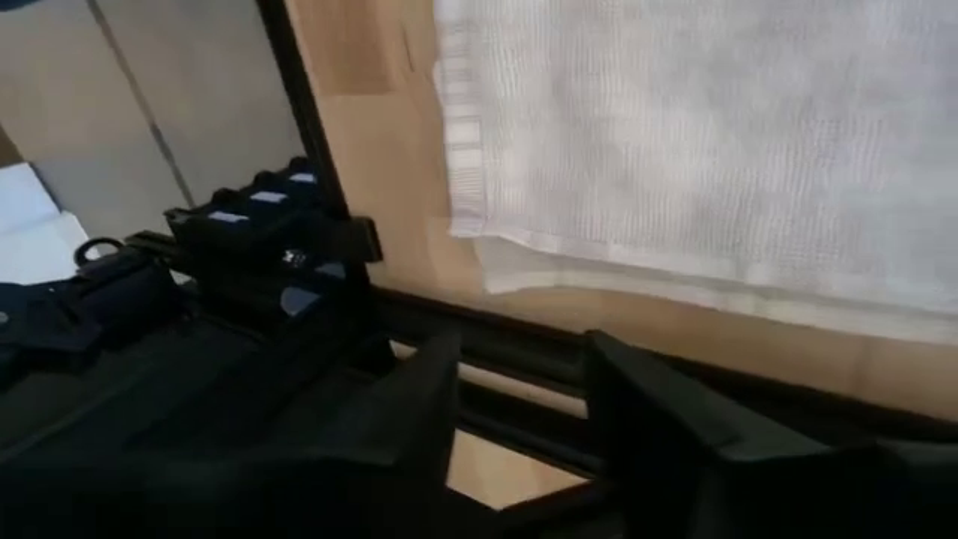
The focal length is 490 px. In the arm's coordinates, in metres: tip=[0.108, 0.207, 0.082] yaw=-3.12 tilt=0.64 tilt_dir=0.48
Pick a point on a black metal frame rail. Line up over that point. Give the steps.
Black metal frame rail: pixel (494, 352)
Going straight down, the gripper lands at: (650, 199)
Gap right in the image: about -0.053 m
Gap up in the image: about -0.093 m
Image right, in the arm's axes = (cos(yaw), sin(yaw)) = (cos(-3.12), sin(-3.12)) = (-1.000, -0.022)
Image up, in the arm's axes = (-sin(yaw), cos(yaw)) = (0.022, -1.000)
Move = gap right * image right + gap up * image up = -0.053 * (-1.000, -0.022) + (-0.093) * (0.022, -1.000) = (0.051, 0.094) m
Goal = tip + move = (0.108, 0.207) + (0.051, 0.094) = (0.159, 0.301) m
Distance to move = sqrt(0.051^2 + 0.094^2) = 0.107 m
Lined up to begin with (within 0.02 m)? 0.107 >= 0.02, so no
